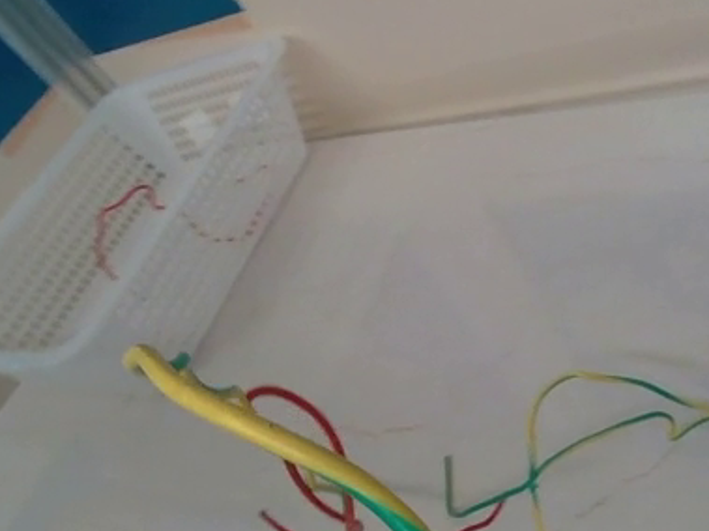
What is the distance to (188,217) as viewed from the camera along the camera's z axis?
22.25 inches

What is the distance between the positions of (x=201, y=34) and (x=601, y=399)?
53.7 cm

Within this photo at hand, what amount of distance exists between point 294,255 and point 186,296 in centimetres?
9.7

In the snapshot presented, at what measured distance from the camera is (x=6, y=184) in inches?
32.14

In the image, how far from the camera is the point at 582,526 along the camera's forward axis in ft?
1.09

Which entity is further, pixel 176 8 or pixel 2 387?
pixel 2 387

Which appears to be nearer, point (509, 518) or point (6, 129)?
point (509, 518)

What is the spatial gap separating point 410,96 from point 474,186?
15.0cm

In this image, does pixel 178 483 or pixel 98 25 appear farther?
pixel 98 25

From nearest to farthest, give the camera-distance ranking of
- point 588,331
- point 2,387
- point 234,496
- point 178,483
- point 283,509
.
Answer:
point 588,331, point 283,509, point 234,496, point 178,483, point 2,387

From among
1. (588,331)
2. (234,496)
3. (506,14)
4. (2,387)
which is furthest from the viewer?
(2,387)

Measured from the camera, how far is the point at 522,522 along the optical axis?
0.35 m

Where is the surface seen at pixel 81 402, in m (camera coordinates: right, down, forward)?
(-0.231, 0.118, 0.649)

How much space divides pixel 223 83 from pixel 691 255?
1.576 ft

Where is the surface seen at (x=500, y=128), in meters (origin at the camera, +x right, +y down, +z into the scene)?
(0.117, -0.109, 0.589)

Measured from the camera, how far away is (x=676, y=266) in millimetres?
403

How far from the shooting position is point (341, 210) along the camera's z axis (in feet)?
2.07

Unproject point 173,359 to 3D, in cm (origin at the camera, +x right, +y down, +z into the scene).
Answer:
(-13.6, 7.2, 57.2)

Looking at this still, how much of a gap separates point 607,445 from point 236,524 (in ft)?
0.78

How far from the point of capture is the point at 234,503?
0.47 metres

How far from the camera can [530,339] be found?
0.43 meters

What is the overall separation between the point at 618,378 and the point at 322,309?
0.802 ft

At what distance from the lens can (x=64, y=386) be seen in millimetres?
680
